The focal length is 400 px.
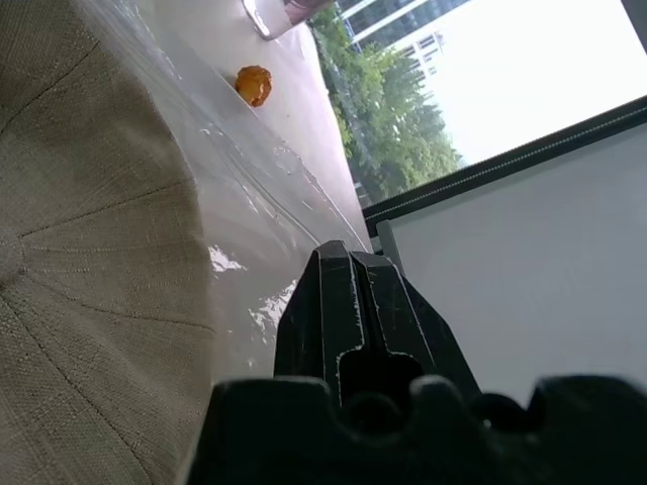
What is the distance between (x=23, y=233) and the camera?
0.118m

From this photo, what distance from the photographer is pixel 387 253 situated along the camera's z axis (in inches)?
28.88

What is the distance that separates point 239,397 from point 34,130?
13.0 cm

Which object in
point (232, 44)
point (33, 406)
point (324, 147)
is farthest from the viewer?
point (324, 147)

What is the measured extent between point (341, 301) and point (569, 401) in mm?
36

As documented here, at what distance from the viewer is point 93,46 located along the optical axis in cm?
14.7

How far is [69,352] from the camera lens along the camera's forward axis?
0.363ft

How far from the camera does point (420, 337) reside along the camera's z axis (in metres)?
0.065

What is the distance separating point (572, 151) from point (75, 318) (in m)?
0.764

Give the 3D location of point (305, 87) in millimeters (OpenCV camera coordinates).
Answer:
(-22, -242, 623)

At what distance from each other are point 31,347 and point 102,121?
0.288 ft

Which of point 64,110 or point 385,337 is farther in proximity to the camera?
point 64,110

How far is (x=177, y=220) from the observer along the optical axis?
16.9 centimetres

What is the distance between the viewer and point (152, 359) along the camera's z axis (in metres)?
0.135

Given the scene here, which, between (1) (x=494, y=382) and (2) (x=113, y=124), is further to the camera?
(1) (x=494, y=382)

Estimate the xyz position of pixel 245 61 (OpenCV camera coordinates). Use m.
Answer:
(-0.078, -0.189, 0.415)

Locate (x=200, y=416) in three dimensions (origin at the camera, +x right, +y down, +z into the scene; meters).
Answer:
(-0.042, 0.062, 0.140)

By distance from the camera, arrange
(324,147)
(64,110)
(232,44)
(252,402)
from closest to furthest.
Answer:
(252,402) → (64,110) → (232,44) → (324,147)

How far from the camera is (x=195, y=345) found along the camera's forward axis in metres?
0.160

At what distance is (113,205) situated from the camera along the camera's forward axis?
0.499 feet

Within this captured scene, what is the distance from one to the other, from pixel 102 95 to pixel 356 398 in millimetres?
149

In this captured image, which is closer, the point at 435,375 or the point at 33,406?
the point at 435,375
